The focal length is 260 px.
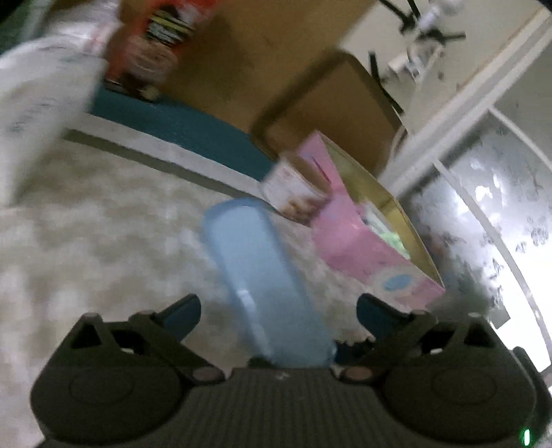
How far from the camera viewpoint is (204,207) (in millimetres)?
220

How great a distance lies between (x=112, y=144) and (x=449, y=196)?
73.7 centimetres

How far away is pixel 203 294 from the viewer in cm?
16.4

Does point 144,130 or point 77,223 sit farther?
point 144,130

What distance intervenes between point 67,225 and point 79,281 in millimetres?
40

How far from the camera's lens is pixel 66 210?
0.12 meters

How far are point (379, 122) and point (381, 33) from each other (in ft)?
0.72

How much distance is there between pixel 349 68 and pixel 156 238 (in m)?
0.48

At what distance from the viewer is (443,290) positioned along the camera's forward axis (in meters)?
0.39

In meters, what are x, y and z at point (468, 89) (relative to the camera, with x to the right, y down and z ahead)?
(0.546, -0.433, 0.510)

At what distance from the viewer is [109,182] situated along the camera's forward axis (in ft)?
0.53

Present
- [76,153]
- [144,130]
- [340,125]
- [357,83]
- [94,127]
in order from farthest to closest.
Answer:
1. [340,125]
2. [357,83]
3. [144,130]
4. [94,127]
5. [76,153]

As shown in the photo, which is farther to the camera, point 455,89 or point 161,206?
point 455,89

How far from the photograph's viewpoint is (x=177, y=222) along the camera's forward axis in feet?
0.62

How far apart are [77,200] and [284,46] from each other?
1.374 feet

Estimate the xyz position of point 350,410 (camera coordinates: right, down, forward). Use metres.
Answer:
(0.015, 0.038, 0.046)

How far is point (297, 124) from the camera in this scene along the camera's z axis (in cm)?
49.5

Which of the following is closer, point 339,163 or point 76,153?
point 76,153

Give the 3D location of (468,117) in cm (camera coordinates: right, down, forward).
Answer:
(54.8, -35.2, 54.6)

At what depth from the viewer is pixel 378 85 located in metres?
0.47

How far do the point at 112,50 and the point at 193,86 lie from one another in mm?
183

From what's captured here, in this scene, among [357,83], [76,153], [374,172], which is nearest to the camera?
[76,153]

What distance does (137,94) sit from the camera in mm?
264
